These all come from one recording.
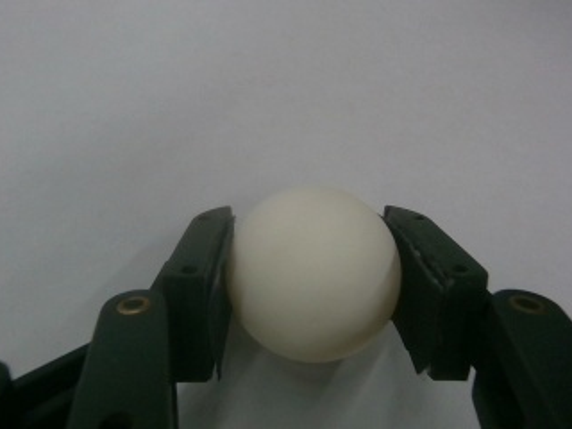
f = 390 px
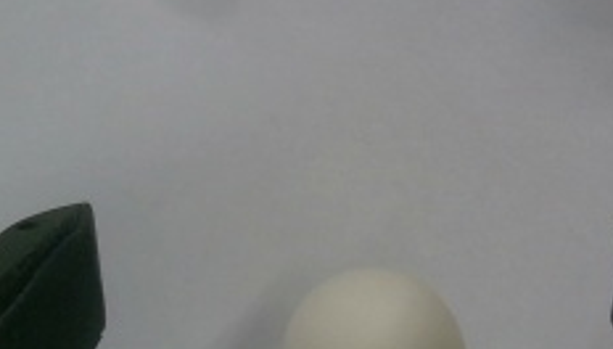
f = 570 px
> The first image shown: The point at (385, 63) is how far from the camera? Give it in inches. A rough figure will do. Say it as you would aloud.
Seven inches.
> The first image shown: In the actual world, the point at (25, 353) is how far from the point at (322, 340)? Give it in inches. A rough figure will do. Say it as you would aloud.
Three inches.
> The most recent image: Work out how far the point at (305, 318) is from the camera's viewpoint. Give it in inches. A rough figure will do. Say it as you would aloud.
Five inches.
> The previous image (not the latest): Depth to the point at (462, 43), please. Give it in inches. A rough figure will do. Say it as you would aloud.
Seven inches.
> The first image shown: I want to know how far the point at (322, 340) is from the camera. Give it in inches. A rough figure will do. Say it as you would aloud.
Three inches.
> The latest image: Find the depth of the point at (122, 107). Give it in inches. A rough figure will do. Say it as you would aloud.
Eight inches.
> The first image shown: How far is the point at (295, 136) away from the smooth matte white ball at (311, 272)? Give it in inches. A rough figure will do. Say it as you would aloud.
Three inches.
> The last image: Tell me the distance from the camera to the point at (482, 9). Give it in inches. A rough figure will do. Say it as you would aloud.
Twelve inches.
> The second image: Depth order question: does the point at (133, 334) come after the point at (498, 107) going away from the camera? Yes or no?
No.
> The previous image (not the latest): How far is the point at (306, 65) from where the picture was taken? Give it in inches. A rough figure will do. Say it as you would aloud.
Six inches.
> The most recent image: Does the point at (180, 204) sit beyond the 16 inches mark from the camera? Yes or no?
No.
